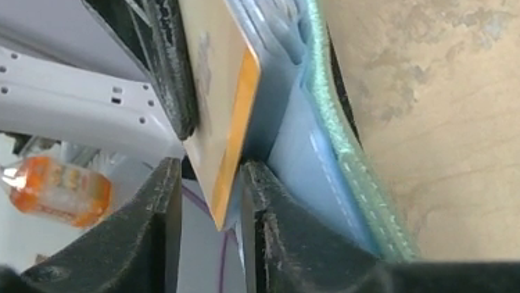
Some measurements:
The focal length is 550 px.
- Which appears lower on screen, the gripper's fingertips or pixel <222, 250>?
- pixel <222, 250>
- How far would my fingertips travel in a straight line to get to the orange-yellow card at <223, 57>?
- 3.4 cm
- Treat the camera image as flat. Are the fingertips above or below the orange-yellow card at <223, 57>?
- below
